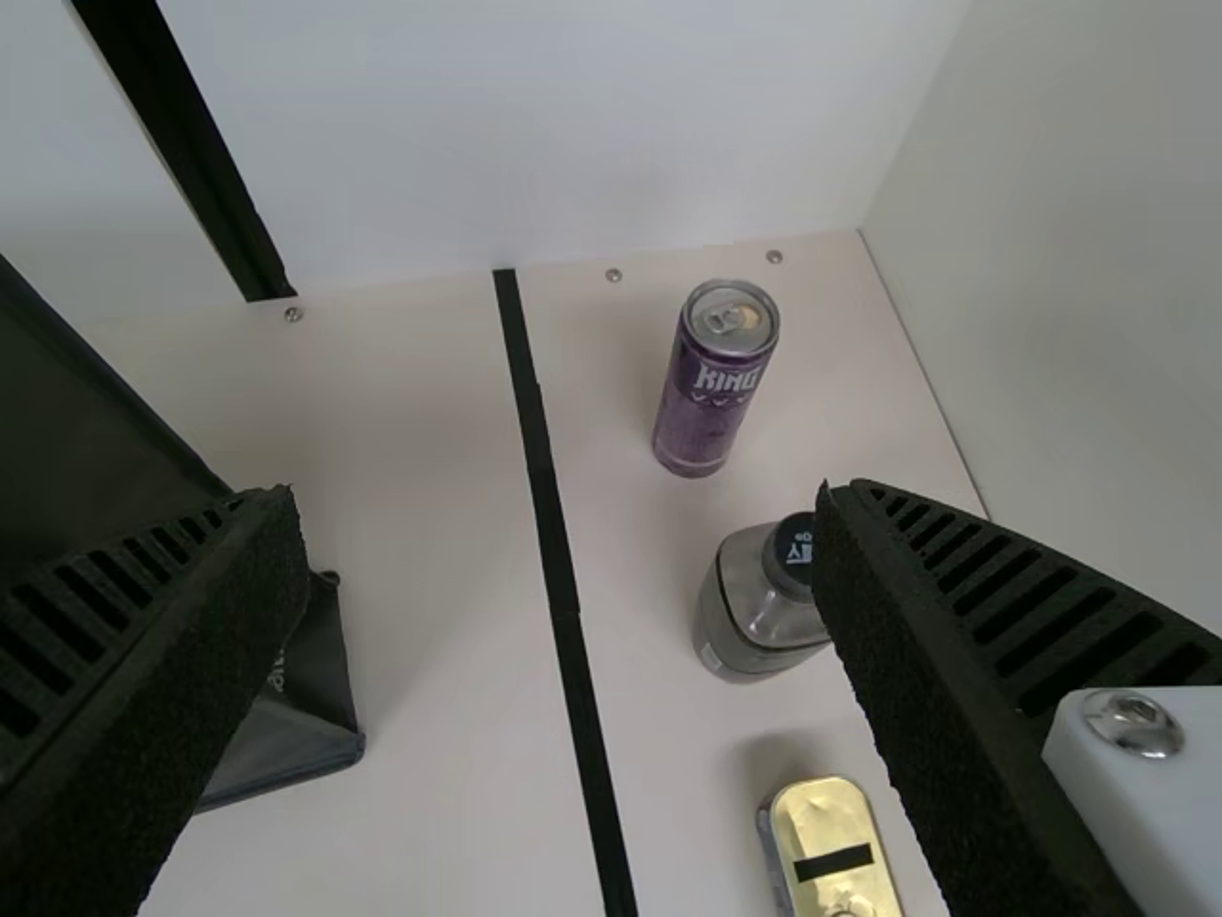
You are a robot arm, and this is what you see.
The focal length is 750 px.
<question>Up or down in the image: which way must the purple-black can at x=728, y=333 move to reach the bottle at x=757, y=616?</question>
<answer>down</answer>
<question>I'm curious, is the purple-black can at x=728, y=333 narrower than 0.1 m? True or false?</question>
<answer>true</answer>
